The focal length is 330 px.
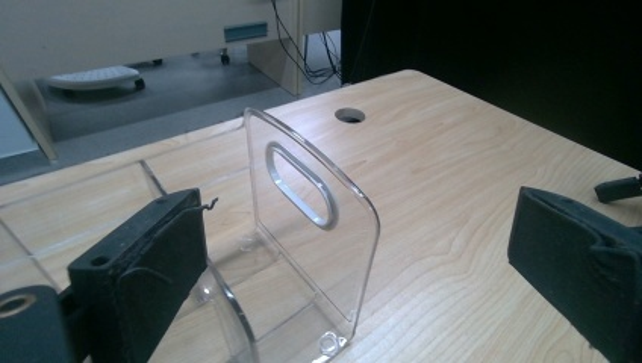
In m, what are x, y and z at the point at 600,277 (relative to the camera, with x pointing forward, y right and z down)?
(0.065, 0.055, 0.019)

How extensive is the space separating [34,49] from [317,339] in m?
1.42

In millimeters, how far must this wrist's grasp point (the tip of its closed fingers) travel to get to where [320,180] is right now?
83

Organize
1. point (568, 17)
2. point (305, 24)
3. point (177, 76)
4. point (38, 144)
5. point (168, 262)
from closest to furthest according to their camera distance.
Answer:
point (168, 262)
point (568, 17)
point (38, 144)
point (305, 24)
point (177, 76)

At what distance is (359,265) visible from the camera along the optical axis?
0.20 meters

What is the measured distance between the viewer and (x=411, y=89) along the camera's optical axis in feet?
2.02

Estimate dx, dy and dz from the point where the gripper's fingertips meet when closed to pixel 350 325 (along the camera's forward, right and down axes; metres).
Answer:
(0.132, 0.012, 0.101)

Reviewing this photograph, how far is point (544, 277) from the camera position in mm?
79

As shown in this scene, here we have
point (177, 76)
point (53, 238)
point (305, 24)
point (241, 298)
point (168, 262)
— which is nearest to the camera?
point (168, 262)

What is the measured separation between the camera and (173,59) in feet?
7.13

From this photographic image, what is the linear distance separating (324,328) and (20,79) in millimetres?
1451

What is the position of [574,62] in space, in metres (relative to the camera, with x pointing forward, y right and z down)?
(1.063, 0.826, -0.389)

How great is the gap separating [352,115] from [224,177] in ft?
1.01

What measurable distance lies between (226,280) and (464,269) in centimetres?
22.3

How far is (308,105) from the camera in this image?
1.797 feet

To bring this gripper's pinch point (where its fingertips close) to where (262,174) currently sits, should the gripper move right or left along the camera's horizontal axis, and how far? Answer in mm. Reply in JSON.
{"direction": "left", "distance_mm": 57}

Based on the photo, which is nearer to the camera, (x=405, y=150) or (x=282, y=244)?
(x=282, y=244)

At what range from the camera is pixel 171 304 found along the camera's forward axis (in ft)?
0.24

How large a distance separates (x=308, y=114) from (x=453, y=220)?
276 mm

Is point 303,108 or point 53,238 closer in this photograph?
point 53,238

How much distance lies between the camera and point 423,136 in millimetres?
493

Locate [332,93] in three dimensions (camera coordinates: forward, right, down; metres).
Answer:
(0.588, 0.019, -0.159)

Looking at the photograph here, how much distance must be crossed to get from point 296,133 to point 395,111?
0.39 meters

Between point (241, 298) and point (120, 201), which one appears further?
point (241, 298)

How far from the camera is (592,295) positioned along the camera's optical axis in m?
0.07

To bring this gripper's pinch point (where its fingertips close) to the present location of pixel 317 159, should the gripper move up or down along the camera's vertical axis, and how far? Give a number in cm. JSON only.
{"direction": "up", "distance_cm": 2.0}

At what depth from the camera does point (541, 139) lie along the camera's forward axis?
507 mm
